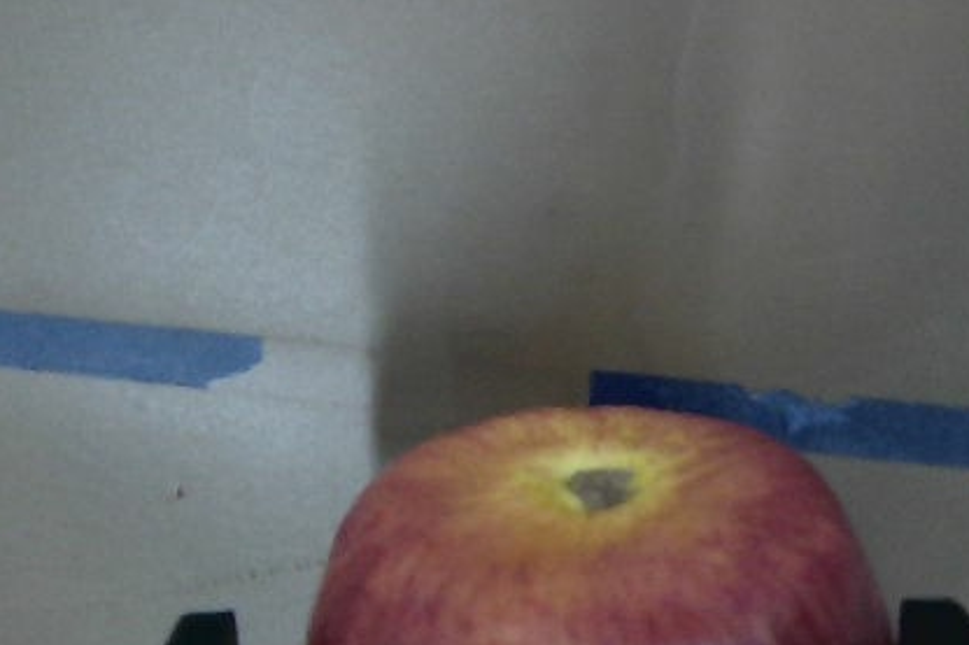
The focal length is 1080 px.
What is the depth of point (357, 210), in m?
0.160
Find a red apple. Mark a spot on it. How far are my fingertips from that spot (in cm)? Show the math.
Where the fingertips would meet: at (561, 629), depth ≈ 16.0 cm
Red apple: at (604, 601), depth ≈ 11.6 cm
Forward = object depth − fingertip depth = 11.6 − 16.0 = -4.4 cm
Right of the fingertips ≈ 0.1 cm
Down from the fingertips ≈ -1.9 cm
Total distance = √(forward² + right² + down²) = √((-4.4)² + 0.1² + (-1.9)²) = 4.8 cm
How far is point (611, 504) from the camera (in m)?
0.132
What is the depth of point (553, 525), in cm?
12.8
